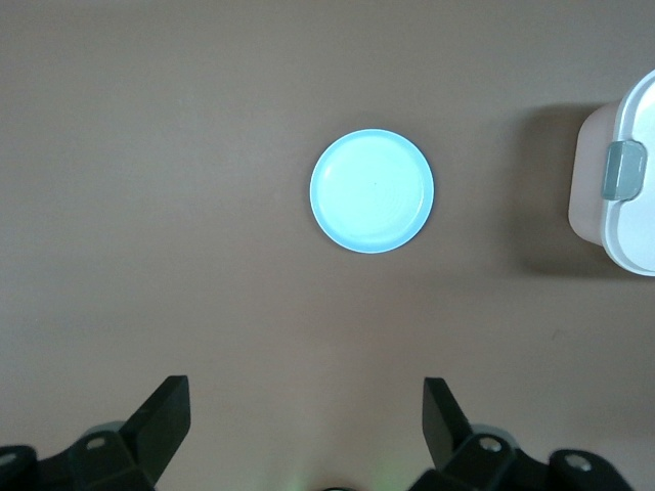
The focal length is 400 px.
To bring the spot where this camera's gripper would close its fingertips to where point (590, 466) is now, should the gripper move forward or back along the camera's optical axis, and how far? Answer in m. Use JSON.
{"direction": "back", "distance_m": 0.071}

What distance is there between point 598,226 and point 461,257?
0.187m

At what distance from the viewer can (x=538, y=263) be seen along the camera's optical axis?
0.615 meters

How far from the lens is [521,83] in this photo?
57.2 centimetres

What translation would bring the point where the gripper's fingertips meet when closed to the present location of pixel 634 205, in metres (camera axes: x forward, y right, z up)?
(0.280, 0.353, 0.113)

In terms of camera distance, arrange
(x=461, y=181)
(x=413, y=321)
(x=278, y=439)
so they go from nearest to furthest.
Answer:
(x=461, y=181) < (x=413, y=321) < (x=278, y=439)

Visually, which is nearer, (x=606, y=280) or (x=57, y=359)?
(x=606, y=280)

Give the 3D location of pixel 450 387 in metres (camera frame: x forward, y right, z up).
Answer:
(0.661, 0.201, -0.230)

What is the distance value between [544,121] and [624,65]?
0.127 metres

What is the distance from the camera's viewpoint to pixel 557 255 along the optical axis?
611 mm

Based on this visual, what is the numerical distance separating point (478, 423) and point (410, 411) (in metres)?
0.116

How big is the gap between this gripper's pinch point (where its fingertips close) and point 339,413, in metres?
0.565

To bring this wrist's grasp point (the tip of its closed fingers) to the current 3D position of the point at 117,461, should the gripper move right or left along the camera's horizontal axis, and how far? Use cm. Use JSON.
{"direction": "left", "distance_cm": 4.2}

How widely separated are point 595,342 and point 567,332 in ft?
0.153

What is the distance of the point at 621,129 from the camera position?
0.439 m

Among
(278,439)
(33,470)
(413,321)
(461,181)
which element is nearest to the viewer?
(33,470)

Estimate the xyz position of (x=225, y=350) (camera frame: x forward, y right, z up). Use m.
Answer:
(0.678, -0.180, -0.172)

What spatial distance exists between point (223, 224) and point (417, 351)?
37.8 centimetres

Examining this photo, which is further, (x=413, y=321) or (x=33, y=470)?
(x=413, y=321)

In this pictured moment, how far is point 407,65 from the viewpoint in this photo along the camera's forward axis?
0.579m

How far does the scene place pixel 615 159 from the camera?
0.440m

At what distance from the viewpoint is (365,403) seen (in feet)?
2.221

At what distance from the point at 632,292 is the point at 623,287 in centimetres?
1.6

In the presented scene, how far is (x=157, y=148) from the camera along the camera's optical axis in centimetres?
62.6

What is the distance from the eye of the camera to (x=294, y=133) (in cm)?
60.7

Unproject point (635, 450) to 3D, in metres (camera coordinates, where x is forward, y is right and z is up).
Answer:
(0.657, 0.507, -0.334)

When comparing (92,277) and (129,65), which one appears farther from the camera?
(92,277)
